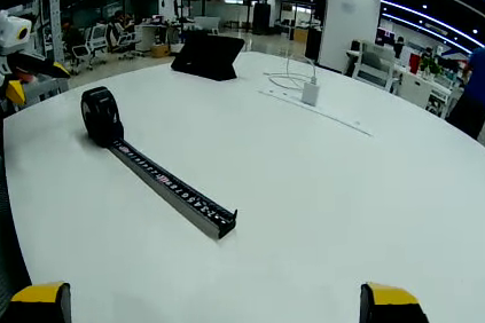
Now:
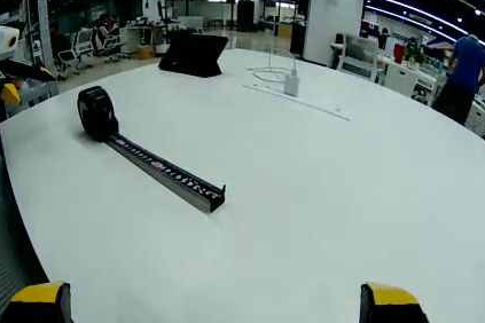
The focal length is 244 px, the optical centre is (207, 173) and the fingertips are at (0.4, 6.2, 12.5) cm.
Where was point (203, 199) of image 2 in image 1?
[212, 223]
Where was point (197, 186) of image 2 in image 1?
[206, 207]
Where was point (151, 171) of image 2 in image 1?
[157, 186]
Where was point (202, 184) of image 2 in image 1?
[211, 206]
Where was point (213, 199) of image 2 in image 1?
[223, 225]
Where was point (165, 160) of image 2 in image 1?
[171, 175]
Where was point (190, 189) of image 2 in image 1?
[198, 211]
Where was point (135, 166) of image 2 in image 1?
[139, 178]
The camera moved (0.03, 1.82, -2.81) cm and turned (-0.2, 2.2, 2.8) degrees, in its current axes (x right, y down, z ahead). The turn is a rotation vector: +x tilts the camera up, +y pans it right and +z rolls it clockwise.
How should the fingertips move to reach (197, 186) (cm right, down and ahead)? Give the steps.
Match in image 1: (206, 207)
Lens distortion: small
With the camera's turn undone = (206, 207) rotated by (0.2, -2.2, -2.8) degrees = (198, 206)
Parallax in y = 206 - 186 = 20 px
Pixels from centre = 206 - 173 = 33 px
Depth = (focal length * move down - pixels from centre * move ahead) / parallax = (244 * 1.82 - 33 * (-2.81)) / 20 = (444.08 - (-92.73)) / 20 = 536.81 / 20 = 26.8 cm
Right of the camera = (x - centre x) * depth / focal length = (197 - 207) * 26.8 / 244 = -1.1 cm
Down from the camera = (y - centre y) * depth / focal length = (186 - 173) * 26.8 / 244 = 1.4 cm
Offset = (right, down, depth) - fingertips = (-1.1, 1.4, 26.8) - (0.4, 6.2, 12.5) = (-1.5, -4.8, 14.3) cm
If I closed now, would that point be between the fingertips? no
